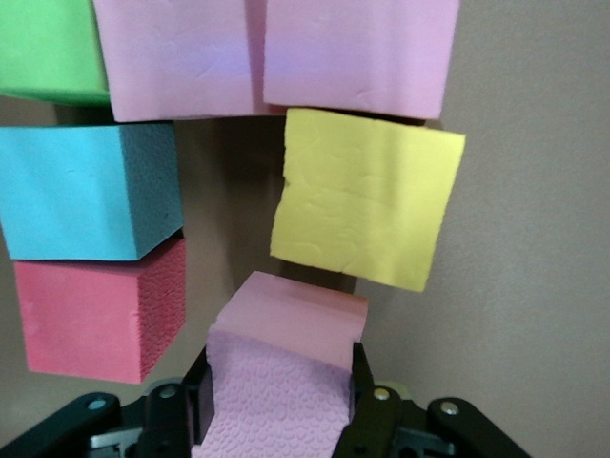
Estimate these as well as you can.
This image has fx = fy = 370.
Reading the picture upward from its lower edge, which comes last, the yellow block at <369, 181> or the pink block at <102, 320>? the yellow block
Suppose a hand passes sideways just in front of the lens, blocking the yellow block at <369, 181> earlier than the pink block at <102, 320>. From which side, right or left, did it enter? right
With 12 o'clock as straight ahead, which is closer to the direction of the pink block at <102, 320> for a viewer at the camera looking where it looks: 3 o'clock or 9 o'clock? 9 o'clock
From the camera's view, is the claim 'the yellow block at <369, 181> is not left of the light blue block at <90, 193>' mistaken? no
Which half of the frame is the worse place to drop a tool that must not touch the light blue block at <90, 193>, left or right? left
